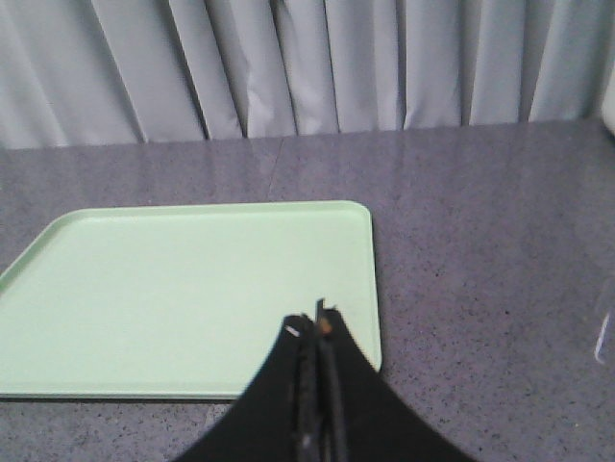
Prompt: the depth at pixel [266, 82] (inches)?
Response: 28.7 in

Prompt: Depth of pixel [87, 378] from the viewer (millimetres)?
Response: 378 mm

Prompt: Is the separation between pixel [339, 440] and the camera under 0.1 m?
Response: Yes

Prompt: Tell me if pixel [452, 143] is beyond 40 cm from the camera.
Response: Yes

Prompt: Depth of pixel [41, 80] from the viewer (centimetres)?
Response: 75.6 cm

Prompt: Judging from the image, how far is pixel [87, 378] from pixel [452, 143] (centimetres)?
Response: 54.7 cm

